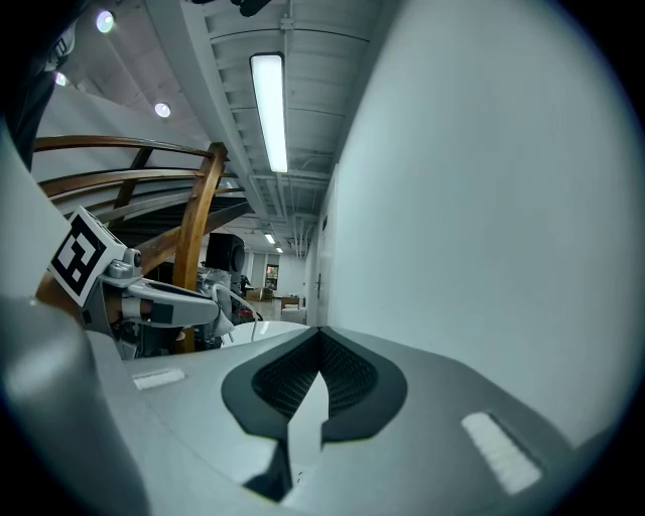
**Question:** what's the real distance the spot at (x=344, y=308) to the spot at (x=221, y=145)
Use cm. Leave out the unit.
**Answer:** 179.5

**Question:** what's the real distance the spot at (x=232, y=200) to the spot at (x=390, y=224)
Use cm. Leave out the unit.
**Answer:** 305.6

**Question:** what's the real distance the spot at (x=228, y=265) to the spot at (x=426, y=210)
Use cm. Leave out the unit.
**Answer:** 259.6

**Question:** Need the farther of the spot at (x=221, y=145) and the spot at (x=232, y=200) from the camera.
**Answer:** spot at (x=232, y=200)

